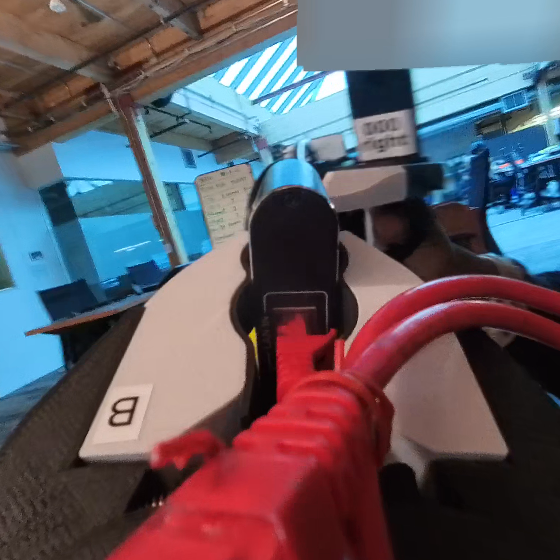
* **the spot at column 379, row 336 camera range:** 81 mm
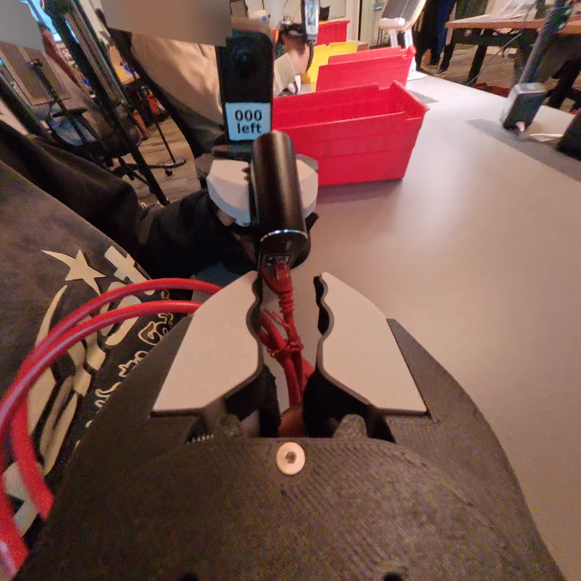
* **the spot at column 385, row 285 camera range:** 277 mm
